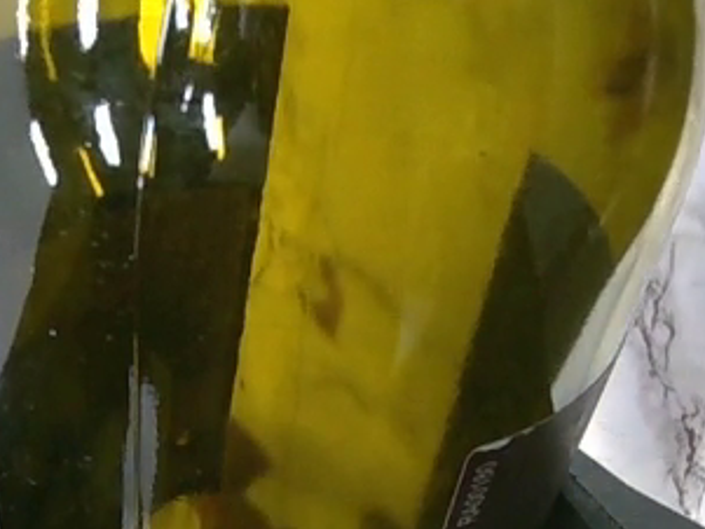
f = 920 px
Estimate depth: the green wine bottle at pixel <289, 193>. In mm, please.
~63 mm

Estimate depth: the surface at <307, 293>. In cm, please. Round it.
~7 cm

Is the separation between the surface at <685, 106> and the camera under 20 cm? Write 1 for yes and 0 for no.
1

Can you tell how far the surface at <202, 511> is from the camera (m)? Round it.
~0.07 m

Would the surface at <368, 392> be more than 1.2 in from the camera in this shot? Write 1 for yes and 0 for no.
1

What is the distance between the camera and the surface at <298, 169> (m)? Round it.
~0.06 m

